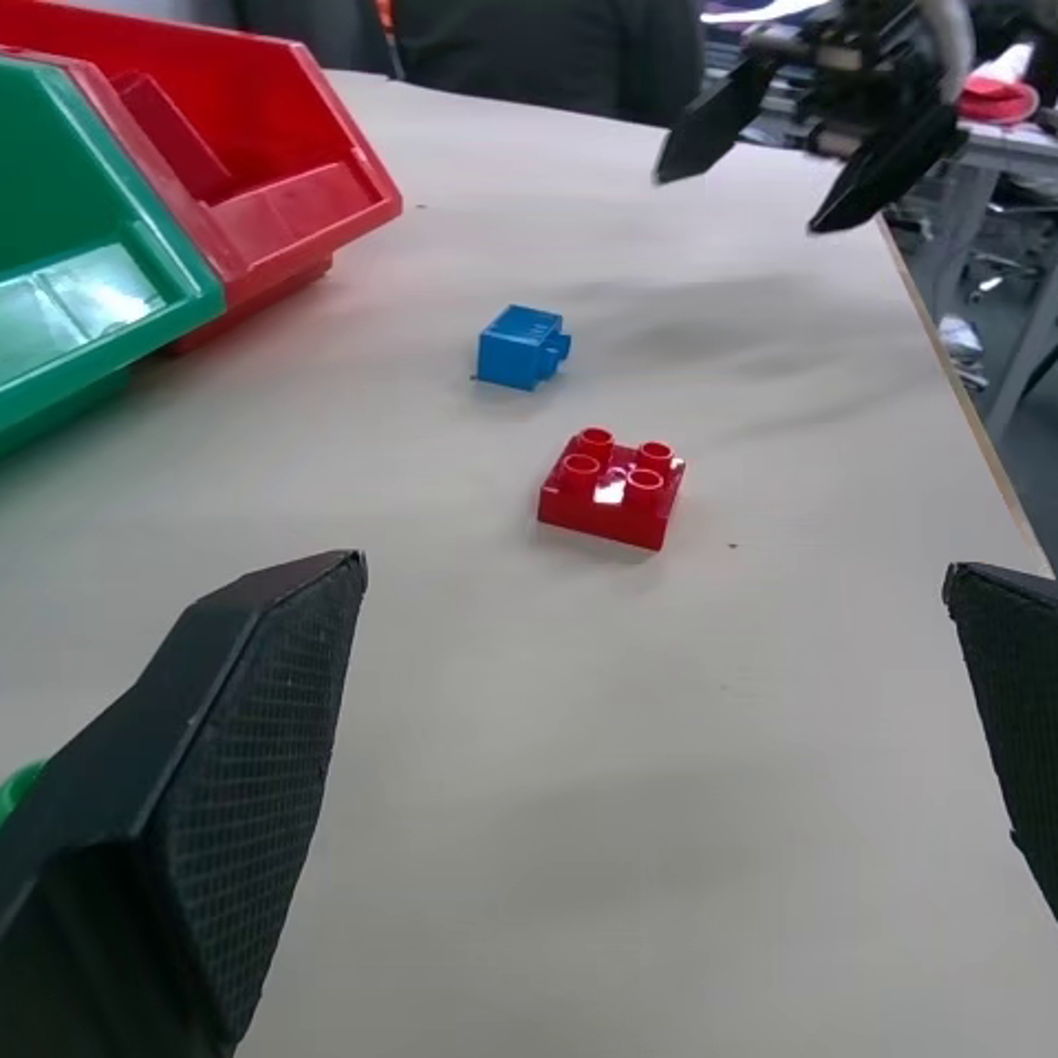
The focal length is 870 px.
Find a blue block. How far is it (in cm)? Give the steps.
Position in the image: (525, 342)
Endpoints: (481, 339), (565, 357)
Size in the image = sqrt((565 - 481)**2 + (357 - 339)**2) = 86 px
Actual size ~ 2.9 cm
Distance = focal length * actual size / size in the image = 870 * 2.9 / 86 = 29.3 cm
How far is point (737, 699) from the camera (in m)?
0.172
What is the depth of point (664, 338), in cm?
33.0
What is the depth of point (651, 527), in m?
0.211
